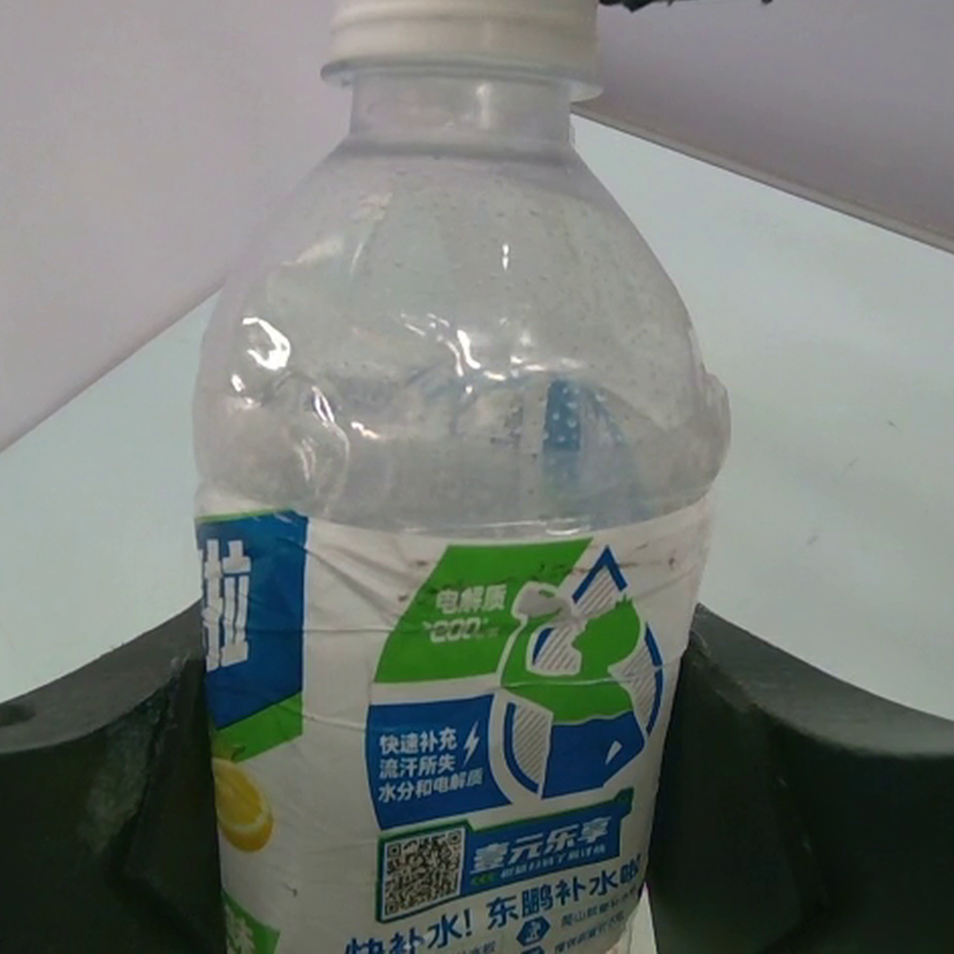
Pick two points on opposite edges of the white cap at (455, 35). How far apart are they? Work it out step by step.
Actual size ≈ 3.1 cm
Endpoints: (334, 33), (597, 39)
Size in pixels = sqrt((597 - 334)^2 + (39 - 33)^2) = 263 px
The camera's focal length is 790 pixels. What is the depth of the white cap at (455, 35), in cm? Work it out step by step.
Distance from the camera = focal length * actual size / size in pixels = 790 * 3.1 / 263 = 9.3 cm
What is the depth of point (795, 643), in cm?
44.8
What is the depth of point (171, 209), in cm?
67.4
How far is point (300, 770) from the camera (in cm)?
8.5
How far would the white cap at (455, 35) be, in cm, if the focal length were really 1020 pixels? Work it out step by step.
Distance from the camera = focal length * actual size / size in pixels = 1020 * 3.1 / 263 = 12.0 cm
